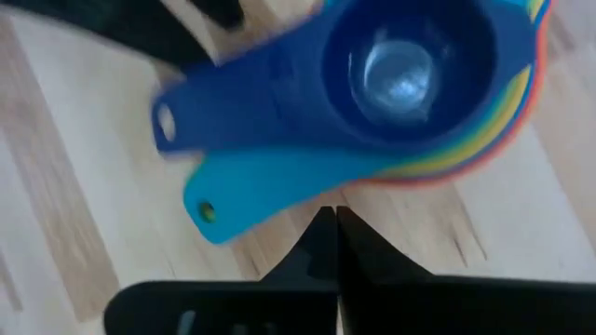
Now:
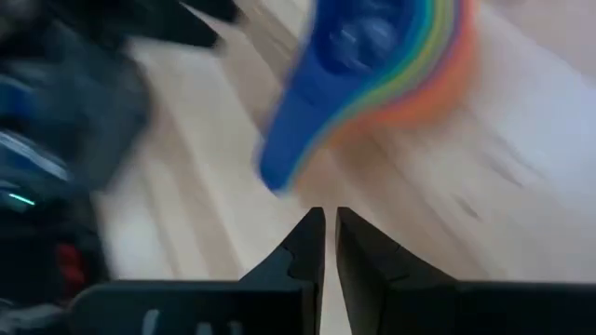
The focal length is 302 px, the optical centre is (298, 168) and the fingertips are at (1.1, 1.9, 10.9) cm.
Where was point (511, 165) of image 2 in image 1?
[464, 237]
